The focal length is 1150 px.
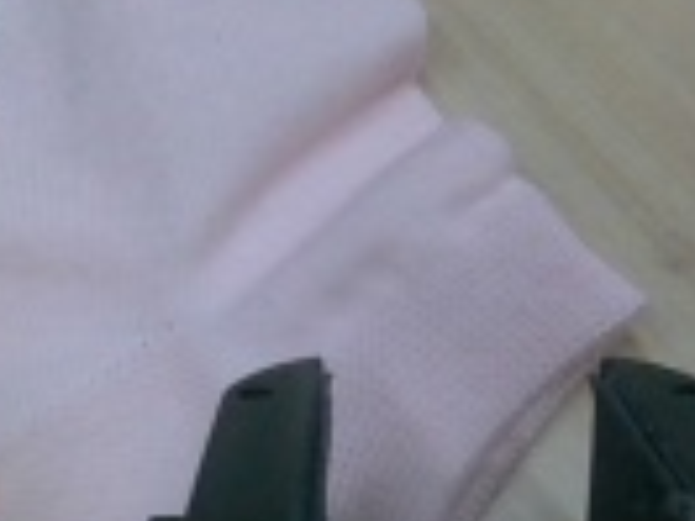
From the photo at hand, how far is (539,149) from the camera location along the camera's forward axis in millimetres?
147

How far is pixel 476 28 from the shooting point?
0.161 meters

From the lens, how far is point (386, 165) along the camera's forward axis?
14.3cm

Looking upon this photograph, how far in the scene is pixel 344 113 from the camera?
0.148 m

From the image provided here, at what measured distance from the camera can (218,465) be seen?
79 mm

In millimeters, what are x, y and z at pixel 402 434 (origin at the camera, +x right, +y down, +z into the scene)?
(5, 17, 108)

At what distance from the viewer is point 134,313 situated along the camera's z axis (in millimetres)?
124

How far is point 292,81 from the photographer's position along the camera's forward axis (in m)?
0.148

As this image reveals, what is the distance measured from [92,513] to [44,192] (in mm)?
53

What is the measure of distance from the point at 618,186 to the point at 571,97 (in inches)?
0.63

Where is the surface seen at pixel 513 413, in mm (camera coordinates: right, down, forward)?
(17, 16, 115)

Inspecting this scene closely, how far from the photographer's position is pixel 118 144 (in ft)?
0.469

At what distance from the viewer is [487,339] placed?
11.8 cm

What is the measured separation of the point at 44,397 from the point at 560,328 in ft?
0.178

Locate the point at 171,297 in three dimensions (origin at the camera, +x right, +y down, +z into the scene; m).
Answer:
(-0.019, 0.004, 0.125)

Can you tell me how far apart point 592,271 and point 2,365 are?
67 millimetres
